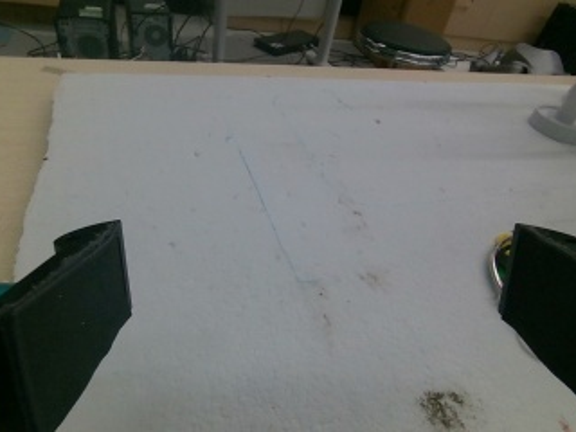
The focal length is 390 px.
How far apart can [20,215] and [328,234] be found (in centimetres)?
19.3

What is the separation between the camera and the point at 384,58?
1.268 m

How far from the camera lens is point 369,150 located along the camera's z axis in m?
0.330

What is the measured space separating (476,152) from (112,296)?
0.360 metres

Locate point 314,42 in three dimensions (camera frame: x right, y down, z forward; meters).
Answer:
(0.155, -1.048, 2.355)

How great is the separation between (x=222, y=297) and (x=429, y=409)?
108mm

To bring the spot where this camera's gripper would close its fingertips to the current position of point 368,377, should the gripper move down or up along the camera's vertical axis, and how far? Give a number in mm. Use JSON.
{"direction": "down", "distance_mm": 66}

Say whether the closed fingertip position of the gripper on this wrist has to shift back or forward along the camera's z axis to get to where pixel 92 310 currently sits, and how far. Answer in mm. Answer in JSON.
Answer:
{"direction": "back", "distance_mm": 44}

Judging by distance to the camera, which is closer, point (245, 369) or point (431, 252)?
point (245, 369)

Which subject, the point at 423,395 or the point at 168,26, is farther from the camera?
the point at 168,26

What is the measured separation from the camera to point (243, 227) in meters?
0.238

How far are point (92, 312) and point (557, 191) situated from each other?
374 millimetres

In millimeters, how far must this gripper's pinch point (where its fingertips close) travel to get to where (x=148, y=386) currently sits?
101

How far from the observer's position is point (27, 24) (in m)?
2.016

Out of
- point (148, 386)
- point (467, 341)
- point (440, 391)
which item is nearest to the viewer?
point (148, 386)

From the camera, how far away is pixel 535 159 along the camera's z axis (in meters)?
0.373

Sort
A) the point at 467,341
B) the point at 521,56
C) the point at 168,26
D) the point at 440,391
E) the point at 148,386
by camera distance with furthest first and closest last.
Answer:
1. the point at 521,56
2. the point at 168,26
3. the point at 467,341
4. the point at 440,391
5. the point at 148,386

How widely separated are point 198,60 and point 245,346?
1.956 metres

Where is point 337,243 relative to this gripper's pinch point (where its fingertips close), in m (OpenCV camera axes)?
(0.024, 0.010, 0.127)

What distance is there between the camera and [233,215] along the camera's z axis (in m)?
0.244

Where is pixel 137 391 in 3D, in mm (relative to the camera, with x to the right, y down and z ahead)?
(-61, 72, 157)

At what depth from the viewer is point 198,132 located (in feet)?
1.008

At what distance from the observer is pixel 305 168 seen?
29.5cm

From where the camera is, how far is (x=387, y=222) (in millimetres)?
265

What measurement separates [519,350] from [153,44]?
5.327 feet

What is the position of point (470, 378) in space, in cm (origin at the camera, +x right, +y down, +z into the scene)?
(8.7, 7.8, 18.9)

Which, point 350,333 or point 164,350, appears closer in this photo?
point 164,350
